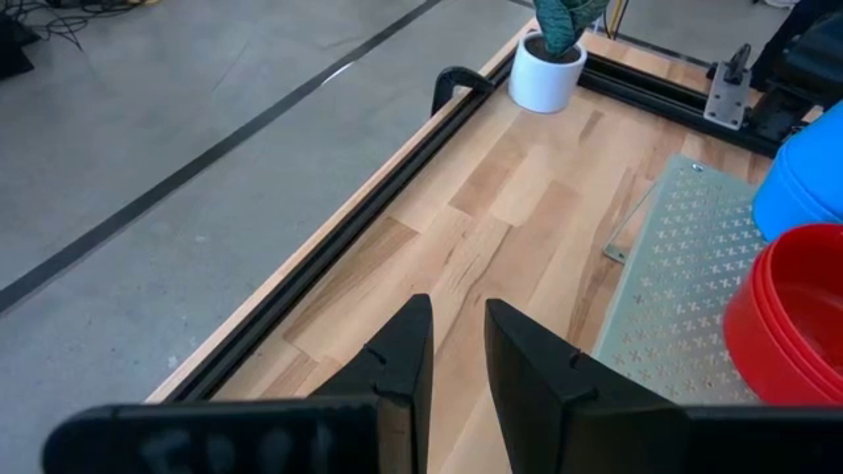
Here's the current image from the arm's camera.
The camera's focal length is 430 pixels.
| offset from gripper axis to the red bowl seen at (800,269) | Right by 8.5 in; down by 1.9 in |
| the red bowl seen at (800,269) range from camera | 10.1 in |
